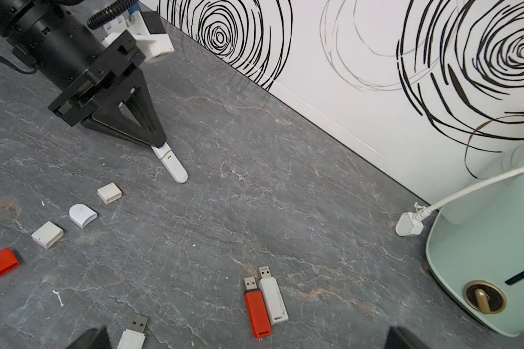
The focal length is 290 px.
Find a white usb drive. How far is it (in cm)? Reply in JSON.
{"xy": [172, 165], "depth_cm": 34.6}
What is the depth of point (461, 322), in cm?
36.9
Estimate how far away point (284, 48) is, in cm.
56.4
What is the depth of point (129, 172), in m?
0.336
